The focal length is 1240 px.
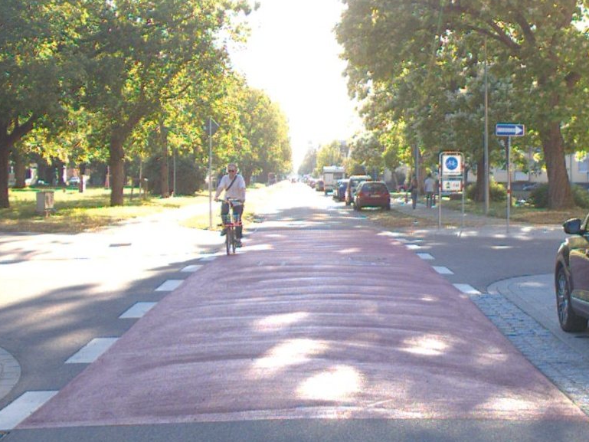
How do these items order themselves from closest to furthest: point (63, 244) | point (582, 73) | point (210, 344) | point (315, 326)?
point (210, 344)
point (315, 326)
point (63, 244)
point (582, 73)

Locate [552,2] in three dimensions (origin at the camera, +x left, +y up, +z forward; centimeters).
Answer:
(-793, 639, 3733)

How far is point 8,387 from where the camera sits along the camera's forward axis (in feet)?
33.3

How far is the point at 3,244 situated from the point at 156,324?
1507cm

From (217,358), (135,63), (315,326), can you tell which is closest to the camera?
(217,358)

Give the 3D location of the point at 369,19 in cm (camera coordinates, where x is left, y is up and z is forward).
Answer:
(-246, 631, 4049)

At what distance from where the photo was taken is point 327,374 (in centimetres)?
1013

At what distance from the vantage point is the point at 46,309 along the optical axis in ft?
50.1

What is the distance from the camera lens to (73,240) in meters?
29.7

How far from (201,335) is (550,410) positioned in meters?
5.04

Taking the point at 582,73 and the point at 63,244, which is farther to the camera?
the point at 582,73

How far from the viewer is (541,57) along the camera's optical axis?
41330 millimetres

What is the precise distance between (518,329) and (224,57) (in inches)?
1509

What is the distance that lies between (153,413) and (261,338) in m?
3.52

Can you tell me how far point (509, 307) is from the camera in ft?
49.8

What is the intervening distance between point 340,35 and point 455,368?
31664 mm

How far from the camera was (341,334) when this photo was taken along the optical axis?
494 inches

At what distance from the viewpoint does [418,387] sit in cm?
955

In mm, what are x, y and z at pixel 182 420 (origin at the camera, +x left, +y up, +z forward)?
(751, -1289, 8514)

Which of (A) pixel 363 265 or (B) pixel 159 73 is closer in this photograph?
(A) pixel 363 265

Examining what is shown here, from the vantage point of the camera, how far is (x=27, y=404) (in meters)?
9.46

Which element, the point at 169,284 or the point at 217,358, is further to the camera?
the point at 169,284

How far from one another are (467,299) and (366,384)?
6785mm
